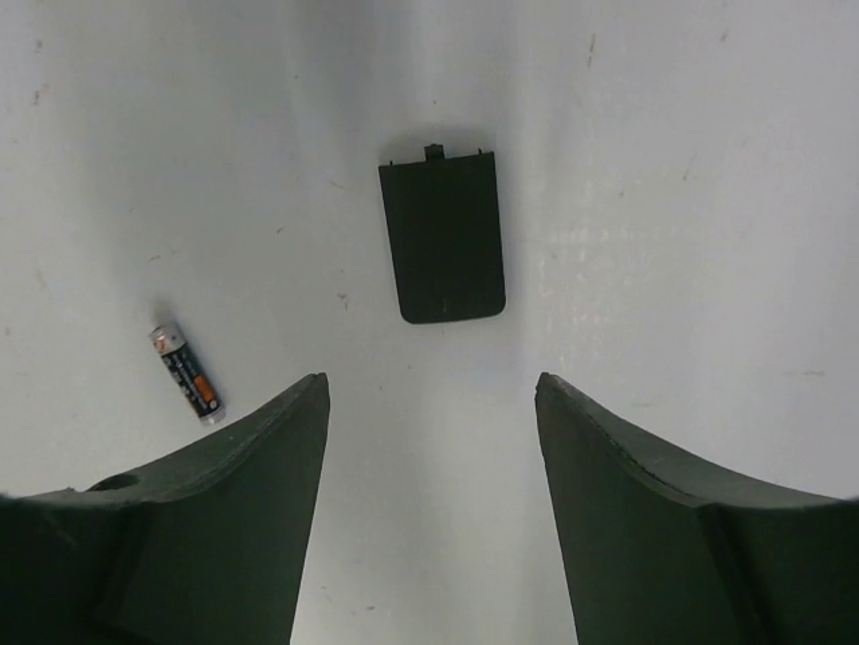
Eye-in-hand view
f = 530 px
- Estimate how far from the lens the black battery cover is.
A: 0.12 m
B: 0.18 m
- B
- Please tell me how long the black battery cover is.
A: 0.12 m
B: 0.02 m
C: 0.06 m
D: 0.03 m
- C
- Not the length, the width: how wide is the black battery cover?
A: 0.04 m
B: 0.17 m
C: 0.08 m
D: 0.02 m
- A
